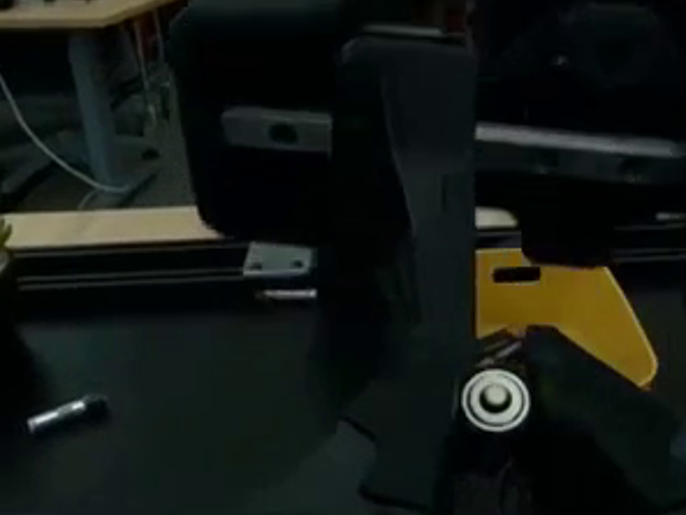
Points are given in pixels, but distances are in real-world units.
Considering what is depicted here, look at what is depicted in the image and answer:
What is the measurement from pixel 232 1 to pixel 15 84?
316.2cm

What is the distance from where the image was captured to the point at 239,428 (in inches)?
17.70

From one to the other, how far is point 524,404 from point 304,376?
0.405 meters

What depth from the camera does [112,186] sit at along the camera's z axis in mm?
2798

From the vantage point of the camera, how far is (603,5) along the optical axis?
0.165 m

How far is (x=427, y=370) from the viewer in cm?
8.8

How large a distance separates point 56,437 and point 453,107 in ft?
1.254

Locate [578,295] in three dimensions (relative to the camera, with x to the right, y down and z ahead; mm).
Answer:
(154, 25, 480)

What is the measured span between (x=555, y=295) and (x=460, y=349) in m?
0.415

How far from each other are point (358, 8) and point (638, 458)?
0.128 metres

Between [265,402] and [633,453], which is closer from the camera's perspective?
[633,453]

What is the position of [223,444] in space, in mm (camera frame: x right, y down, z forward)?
(-66, 105, 439)

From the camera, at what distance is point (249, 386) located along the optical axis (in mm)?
483

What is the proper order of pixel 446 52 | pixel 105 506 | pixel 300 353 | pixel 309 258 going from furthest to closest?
1. pixel 309 258
2. pixel 300 353
3. pixel 105 506
4. pixel 446 52

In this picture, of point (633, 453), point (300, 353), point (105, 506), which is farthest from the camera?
point (300, 353)

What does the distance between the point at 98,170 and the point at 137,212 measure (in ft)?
7.094

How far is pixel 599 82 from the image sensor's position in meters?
0.166

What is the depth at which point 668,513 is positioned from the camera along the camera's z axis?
56mm

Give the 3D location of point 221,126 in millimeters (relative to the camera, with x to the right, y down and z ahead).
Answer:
(-28, -31, 180)

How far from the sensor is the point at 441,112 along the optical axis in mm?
149

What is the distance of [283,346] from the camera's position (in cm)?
51.9

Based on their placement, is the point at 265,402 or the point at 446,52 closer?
the point at 446,52

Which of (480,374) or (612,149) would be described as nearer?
(480,374)
